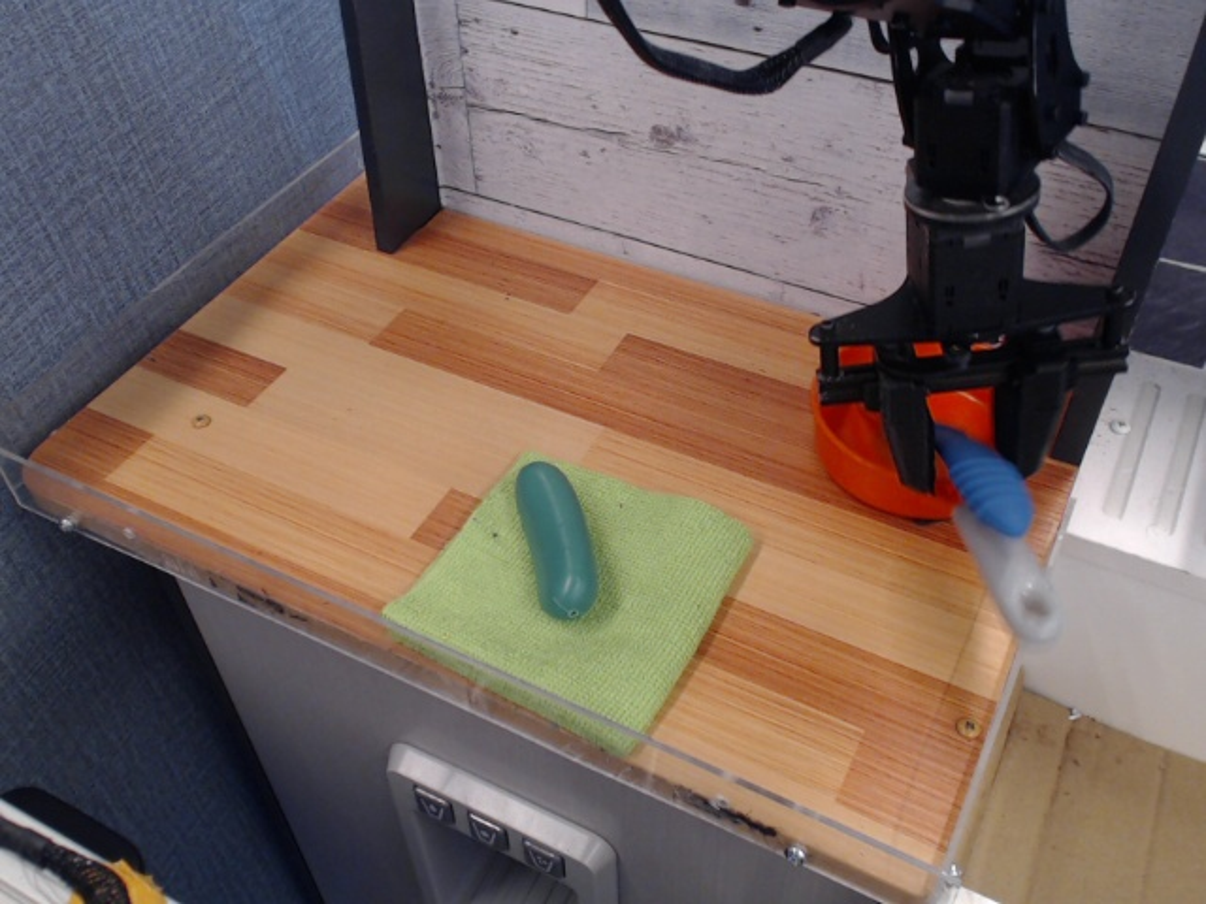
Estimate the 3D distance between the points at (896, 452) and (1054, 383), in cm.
5.6
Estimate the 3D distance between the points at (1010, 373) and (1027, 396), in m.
0.010
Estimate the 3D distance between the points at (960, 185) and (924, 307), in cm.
4.9
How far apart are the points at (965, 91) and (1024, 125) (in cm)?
2.2
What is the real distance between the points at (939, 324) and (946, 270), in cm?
2.0
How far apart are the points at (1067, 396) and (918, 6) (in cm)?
15.4
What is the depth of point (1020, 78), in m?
0.331
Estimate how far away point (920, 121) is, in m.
0.341
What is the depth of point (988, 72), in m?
0.338
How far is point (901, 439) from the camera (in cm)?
39.6
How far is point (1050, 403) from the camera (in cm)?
38.5
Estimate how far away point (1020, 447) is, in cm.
40.5
